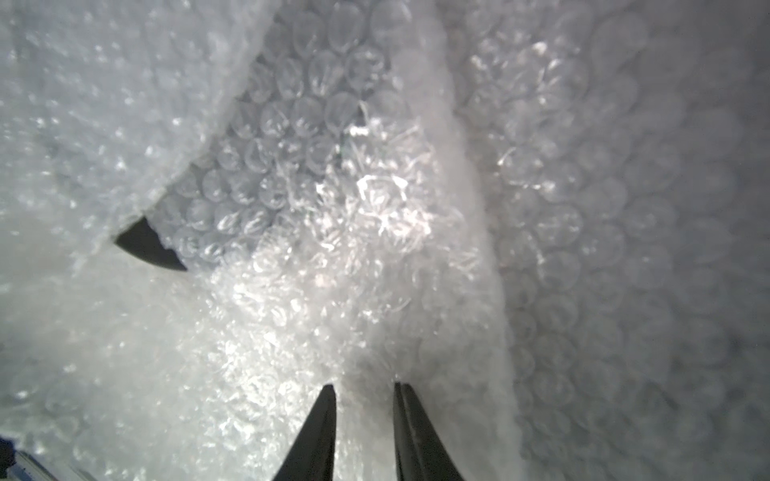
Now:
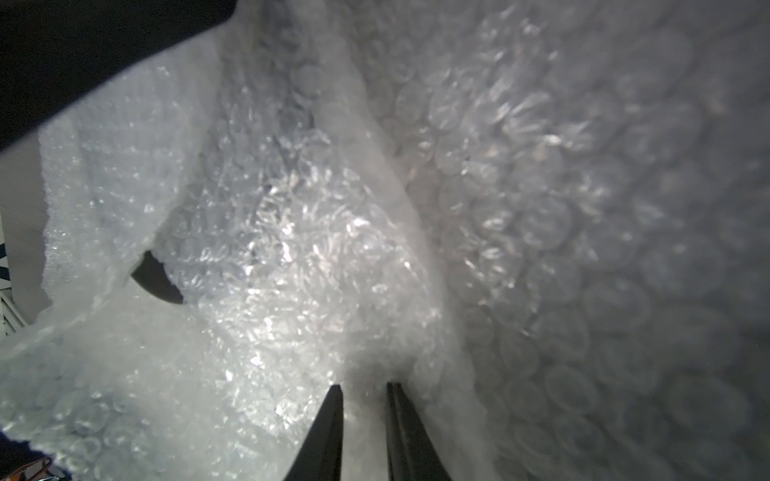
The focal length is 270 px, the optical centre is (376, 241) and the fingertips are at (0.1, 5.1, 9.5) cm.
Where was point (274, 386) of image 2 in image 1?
[282, 365]
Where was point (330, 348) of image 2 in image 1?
[358, 337]
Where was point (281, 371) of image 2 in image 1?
[294, 352]
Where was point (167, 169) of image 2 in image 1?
[185, 105]
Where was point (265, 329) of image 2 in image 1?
[289, 310]
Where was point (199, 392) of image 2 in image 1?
[188, 363]
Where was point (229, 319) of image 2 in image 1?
[249, 295]
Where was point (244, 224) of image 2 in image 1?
[278, 190]
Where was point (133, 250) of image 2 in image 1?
[133, 203]
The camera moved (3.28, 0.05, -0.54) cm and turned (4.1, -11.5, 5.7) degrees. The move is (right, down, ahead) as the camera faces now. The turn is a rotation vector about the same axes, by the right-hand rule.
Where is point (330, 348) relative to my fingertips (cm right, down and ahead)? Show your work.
In image 1: (358, 337)
Lens distortion: small
Without the rotation = (358, 337) rotated by (-4.1, 11.5, -5.7) degrees = (424, 359)
Parallax in x = 424 - 330 = 94 px
Pixels from centre = 424 - 376 = 48 px
Depth = (focal length × move right - pixels from centre × move ahead) / parallax = (270 × 3.28 - 48 × (-0.54)) / 94 = (885.6 - (-25.92)) / 94 = 911.52 / 94 = 9.7 cm
Right of the camera ≈ -1.6 cm
Down from the camera ≈ 3.6 cm
From the fingertips = (right, down, depth) - fingertips = (-1.6, 3.6, 9.7) - (0.1, 5.1, 9.5) = (-1.7, -1.5, 0.2) cm
Between the fingers? maybe
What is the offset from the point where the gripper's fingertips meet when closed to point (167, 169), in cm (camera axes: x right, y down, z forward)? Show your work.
In image 1: (185, 105)
Lens distortion: small
Without the rotation = (185, 105) rotated by (-4.1, 11.5, -5.7) degrees = (251, 156)
Parallax in x = 251 - 167 = 84 px
Pixels from centre = 251 - 376 = -125 px
Depth = (focal length × move right - pixels from centre × move ahead) / parallax = (270 × 3.28 - (-125) × (-0.54)) / 84 = (885.6 - 67.5) / 84 = 818.1 / 84 = 9.7 cm
Right of the camera ≈ -7.6 cm
Down from the camera ≈ -2.4 cm
From the fingertips = (right, down, depth) - fingertips = (-7.6, -2.4, 9.7) - (0.1, 5.1, 9.5) = (-7.7, -7.5, 0.2) cm
Between the fingers? no
